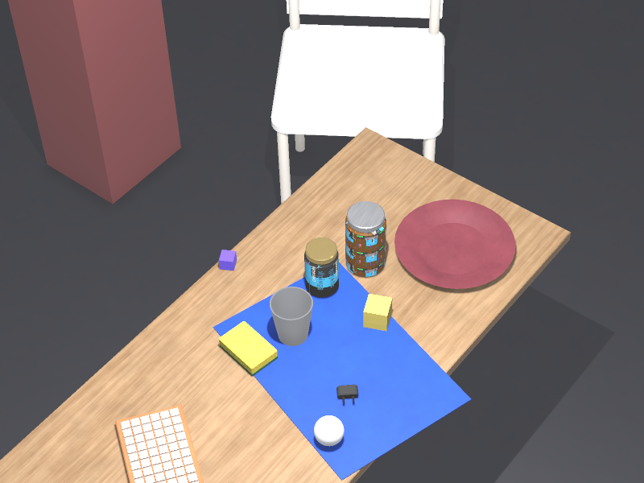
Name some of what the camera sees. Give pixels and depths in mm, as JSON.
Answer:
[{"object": "cup", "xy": [291, 314], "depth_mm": 2695}, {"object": "charger", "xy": [347, 392], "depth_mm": 2576}]

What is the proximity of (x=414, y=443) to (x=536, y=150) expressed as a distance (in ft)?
3.647

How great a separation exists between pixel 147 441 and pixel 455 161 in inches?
68.27

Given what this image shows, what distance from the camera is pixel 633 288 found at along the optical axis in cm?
362.2

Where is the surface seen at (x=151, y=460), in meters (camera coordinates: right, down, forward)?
(-0.316, 0.405, 2.483)

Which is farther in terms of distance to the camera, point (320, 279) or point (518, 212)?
point (518, 212)

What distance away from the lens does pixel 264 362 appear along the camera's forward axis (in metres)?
2.627

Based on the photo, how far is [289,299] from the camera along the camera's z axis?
8.756ft

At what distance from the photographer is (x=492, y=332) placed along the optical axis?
3.530 meters

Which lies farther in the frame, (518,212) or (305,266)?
(518,212)

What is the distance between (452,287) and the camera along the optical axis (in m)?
2.744

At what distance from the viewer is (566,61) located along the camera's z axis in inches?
167.64

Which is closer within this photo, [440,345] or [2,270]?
[440,345]

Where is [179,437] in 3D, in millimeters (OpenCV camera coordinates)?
(-267, 368, 2516)

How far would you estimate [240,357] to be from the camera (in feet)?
8.614

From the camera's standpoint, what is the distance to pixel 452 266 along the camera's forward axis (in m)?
2.805

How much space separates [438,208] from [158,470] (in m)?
0.858

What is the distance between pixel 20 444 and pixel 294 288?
1.978 feet
